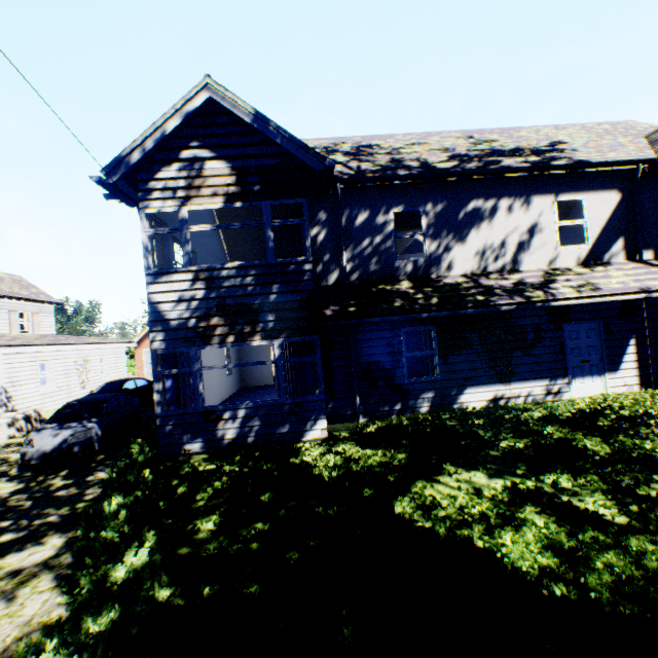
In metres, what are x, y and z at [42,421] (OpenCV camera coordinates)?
(-9.14, 2.94, 10.50)

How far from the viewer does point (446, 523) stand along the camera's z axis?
458 cm

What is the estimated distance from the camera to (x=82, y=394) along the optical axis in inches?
798

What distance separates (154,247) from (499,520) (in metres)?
9.99

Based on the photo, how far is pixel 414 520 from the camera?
185 inches

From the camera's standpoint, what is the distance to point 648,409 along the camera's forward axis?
26.0 ft

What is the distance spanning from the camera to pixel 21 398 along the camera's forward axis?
16000mm

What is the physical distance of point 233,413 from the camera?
321 inches

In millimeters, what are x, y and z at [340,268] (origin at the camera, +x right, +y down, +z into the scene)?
(343, -1745, 9547)

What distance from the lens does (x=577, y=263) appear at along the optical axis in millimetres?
9953

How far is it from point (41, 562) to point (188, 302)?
5336 millimetres

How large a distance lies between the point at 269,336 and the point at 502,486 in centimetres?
571

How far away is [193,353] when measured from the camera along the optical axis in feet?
26.7

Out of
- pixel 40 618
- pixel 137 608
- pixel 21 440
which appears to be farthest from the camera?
pixel 21 440

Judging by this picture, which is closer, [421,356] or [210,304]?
[210,304]

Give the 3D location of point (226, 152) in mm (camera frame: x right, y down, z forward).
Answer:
(-2582, -4451, 8305)

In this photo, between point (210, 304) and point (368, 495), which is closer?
point (368, 495)

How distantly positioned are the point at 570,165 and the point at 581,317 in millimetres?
4459

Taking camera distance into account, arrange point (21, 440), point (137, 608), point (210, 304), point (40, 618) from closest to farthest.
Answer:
point (137, 608), point (40, 618), point (210, 304), point (21, 440)

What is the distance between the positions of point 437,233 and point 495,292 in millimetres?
2384

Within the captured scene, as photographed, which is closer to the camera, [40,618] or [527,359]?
[40,618]

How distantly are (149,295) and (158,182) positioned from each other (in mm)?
2832

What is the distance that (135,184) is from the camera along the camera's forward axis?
27.7 ft
